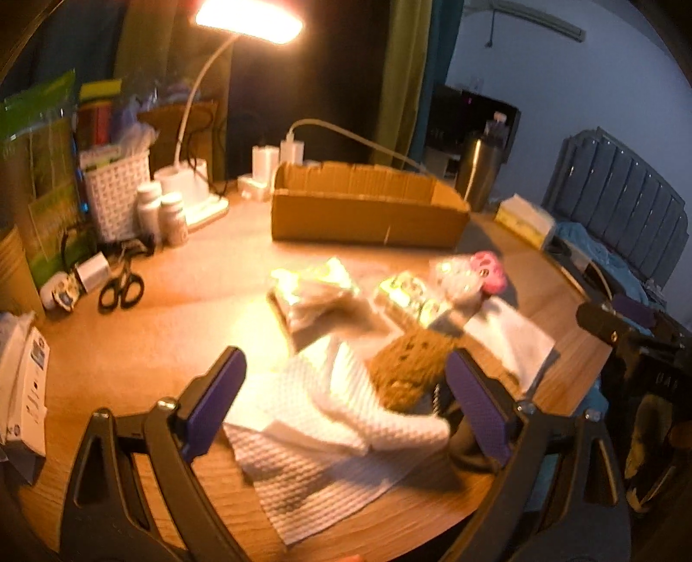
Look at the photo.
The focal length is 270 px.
1. Which sits in front relative to the camera, the brown sponge at (407,368) or pixel (393,137)?
the brown sponge at (407,368)
2. Say the depth of pixel (159,144).
roughly 12.0 inches
3. From the viewpoint of this shot, is pixel (217,248) under 28 inches away? Answer yes or no.
yes
4. Compare pixel (181,133) with pixel (123,213): which one is closer to the camera?
pixel (123,213)
5. What is the distance between the brown sponge at (407,368) and pixel (123,213), measured point to point?
roughly 14.5 inches
6. camera to pixel (205,290) distance pls
roughly 9.4 inches
7. Compute the depth of pixel (478,348) in camera coordinates.
roughly 9.0 inches
8. Can you measure pixel (217,248) to pixel (393,137)?
roughly 35.9 inches
